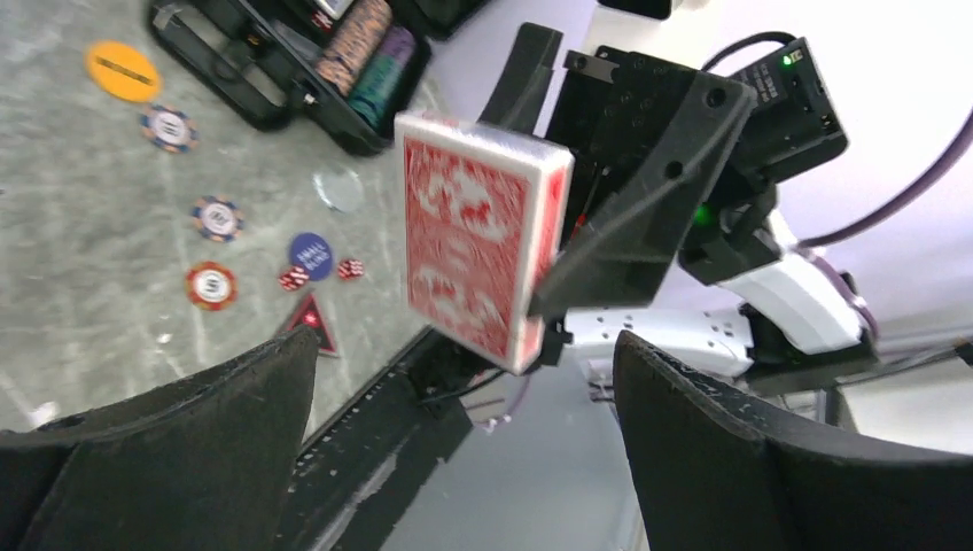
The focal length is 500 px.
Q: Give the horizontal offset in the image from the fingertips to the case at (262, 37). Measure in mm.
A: 199 mm left.
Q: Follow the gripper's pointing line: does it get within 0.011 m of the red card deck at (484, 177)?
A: No.
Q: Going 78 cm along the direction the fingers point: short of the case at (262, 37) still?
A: No.
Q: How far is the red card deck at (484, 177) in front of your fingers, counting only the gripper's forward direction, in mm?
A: 49 mm.
